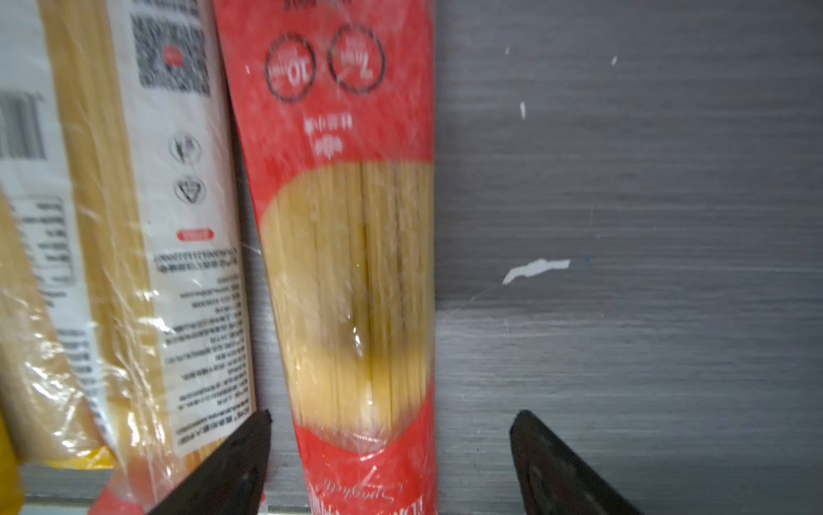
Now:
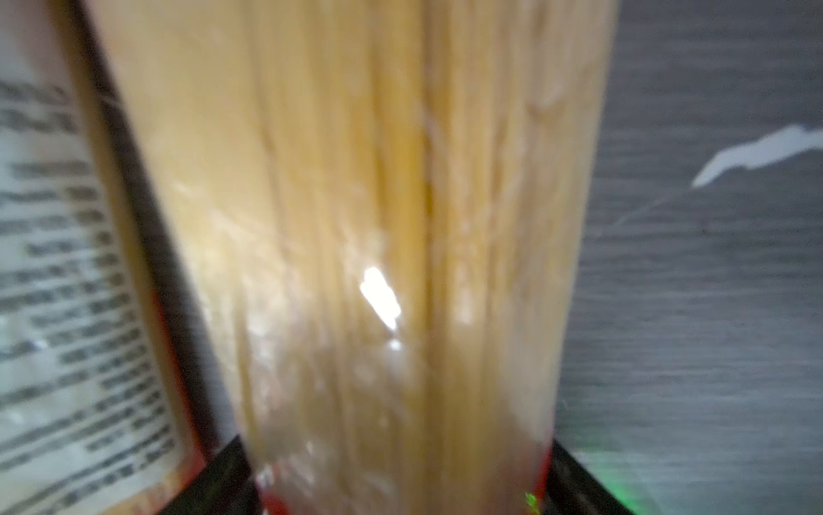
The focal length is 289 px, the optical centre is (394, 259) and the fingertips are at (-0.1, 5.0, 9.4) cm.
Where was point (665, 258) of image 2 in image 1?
[498, 317]
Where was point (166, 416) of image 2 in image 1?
[247, 393]
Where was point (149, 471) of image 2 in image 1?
[237, 422]
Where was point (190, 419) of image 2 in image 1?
[255, 398]
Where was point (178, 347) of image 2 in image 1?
[254, 358]
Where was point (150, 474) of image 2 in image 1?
[237, 424]
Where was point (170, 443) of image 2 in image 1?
[247, 409]
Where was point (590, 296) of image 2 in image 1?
[465, 335]
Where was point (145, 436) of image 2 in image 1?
[239, 402]
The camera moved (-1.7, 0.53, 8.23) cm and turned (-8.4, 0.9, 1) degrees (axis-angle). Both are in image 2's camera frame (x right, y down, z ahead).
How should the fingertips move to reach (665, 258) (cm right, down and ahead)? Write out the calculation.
Match in image 1: (498, 317)
Lens distortion: small
With the camera's turn undone = (498, 317) rotated by (8.4, -0.9, -1) degrees = (492, 272)
Disparity in x = 492 - 665 = -173 px
Pixels from centre = 492 - 394 = 98 px
Depth = (focal length * move right - pixels from centre * move ahead) / disparity = (289 * (-1.7) - 98 * 8.23) / (-173) = (-491.3 - 806.54) / (-173) = -1297.84 / (-173) = 7.5 cm
Right of the camera = (x - centre x) * depth / focal length = (665 - 394) * 7.5 / 289 = 7.0 cm
Down from the camera = (y - centre y) * depth / focal length = (258 - 259) * 7.5 / 289 = 0.0 cm
From the fingertips = (right, down, depth) - fingertips = (7.0, 0.0, 7.5) - (-0.1, 5.0, 9.4) = (7.1, -5.0, -1.9) cm
Would the fingertips close on that exact spot? no
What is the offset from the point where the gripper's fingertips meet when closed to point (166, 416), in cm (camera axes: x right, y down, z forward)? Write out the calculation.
Match in image 1: (247, 393)
Lens distortion: small
With the camera's turn undone = (247, 393) rotated by (8.4, -0.9, -1) degrees = (251, 348)
Disparity in x = 251 - 166 = 85 px
Pixels from centre = 251 - 394 = -143 px
Depth = (focal length * move right - pixels from centre * move ahead) / disparity = (289 * (-1.7) - (-143) * 8.23) / 85 = (-491.3 - (-1176.89)) / 85 = 685.59 / 85 = 8.1 cm
Right of the camera ~ -6.4 cm
Down from the camera ~ 4.1 cm
From the fingertips = (right, down, depth) - fingertips = (-6.4, 4.1, 8.1) - (-0.1, 5.0, 9.4) = (-6.3, -0.9, -1.3) cm
Would the fingertips close on that exact spot? no
